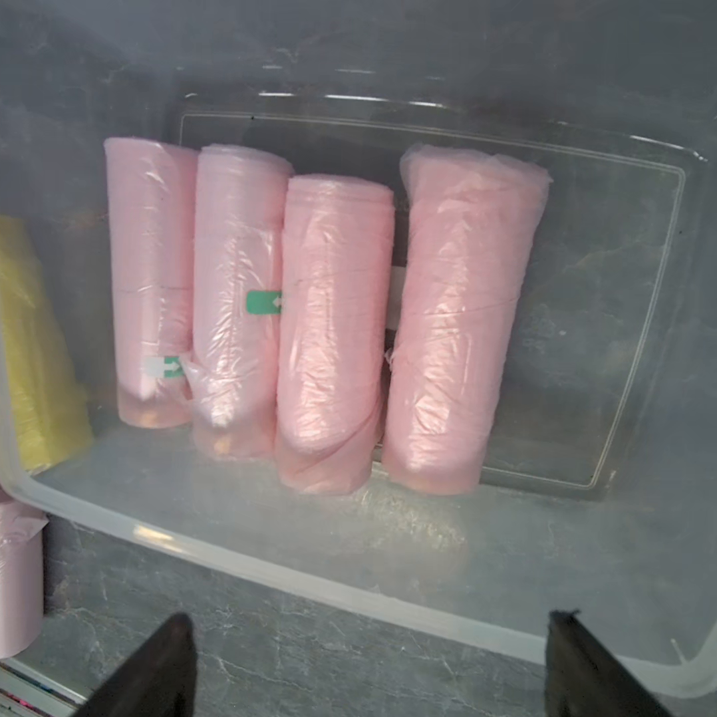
Side offset from my fingertips to the yellow roll at column 49, row 403? (in m)

left 0.183

teleop check: sideways distance from claw to the pink cylindrical plastic trash-bag roll at column 479, row 195? (in m)

right 0.040

Tell me which way, left or right, the TCP should go for the green label at column 263, row 300.

left

How far forward of the tool tip is the pink cylindrical plastic trash-bag roll at column 479, row 195, along the tool axis? (in m) Just the number.

0.112

Along the approach direction, how far must the gripper still advance to reach the yellow roll at column 49, row 403? (in m) Just the number.

0.162

